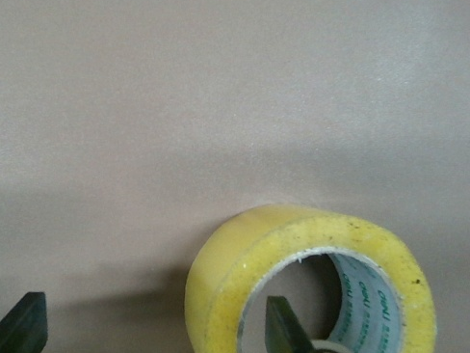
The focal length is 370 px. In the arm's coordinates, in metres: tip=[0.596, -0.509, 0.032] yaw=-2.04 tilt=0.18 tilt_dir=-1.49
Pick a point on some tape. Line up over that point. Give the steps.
Tape: at (385, 325)
Spot straight below the gripper: (151, 292)
Error right in the picture ≈ 0.107 m
Error up in the picture ≈ -0.011 m
Picture right, in the arm's axes = (cos(yaw), sin(yaw)) = (cos(-2.04), sin(-2.04)) = (-0.452, -0.892)
Picture up, in the arm's axes = (-sin(yaw), cos(yaw)) = (0.892, -0.452)
Move = error right × picture right + error up × picture up = 0.107 × (-0.452, -0.892) + (-0.011) × (0.892, -0.452) = (-0.058, -0.090) m
New position = tip + move = (0.596, -0.509) + (-0.058, -0.090) = (0.538, -0.599) m
Length of the move = √((-0.058)² + (-0.090)²) = 0.107 m
Lined up before moving (within 0.02 m)? 0.107 ≥ 0.02, so no
